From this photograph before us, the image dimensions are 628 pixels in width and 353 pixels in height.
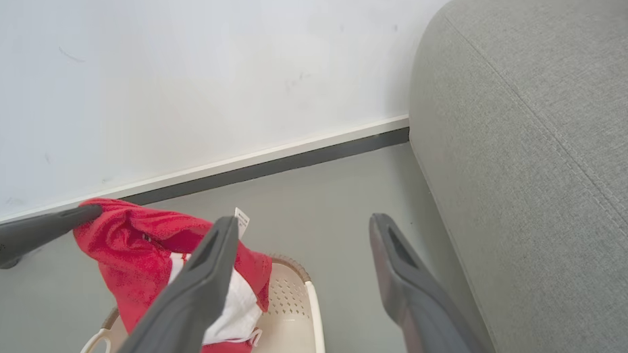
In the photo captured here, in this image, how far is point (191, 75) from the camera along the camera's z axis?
577 millimetres

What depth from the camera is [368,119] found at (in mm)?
663

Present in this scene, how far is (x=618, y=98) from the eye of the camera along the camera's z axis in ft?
0.725

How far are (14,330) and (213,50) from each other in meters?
0.685

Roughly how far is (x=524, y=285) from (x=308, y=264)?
357 millimetres

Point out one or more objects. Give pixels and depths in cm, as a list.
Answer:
- cream laundry basket [296,306]: 45.8 cm

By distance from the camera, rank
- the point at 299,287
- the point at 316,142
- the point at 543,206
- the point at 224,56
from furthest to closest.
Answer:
the point at 316,142 > the point at 224,56 > the point at 299,287 > the point at 543,206

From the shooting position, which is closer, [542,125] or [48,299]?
[542,125]

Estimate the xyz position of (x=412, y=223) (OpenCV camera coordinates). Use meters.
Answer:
(0.169, 0.080, 0.557)

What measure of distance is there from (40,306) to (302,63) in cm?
72.0

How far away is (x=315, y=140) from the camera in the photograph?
685 millimetres

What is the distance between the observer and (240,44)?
54.7 centimetres

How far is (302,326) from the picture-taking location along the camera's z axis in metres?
0.459

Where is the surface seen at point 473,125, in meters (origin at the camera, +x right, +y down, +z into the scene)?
(0.154, -0.050, 0.320)

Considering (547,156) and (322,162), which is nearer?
(547,156)

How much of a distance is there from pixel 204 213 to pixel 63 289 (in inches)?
13.03

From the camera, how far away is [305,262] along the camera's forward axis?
56.2 cm

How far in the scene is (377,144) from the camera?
69.9 centimetres
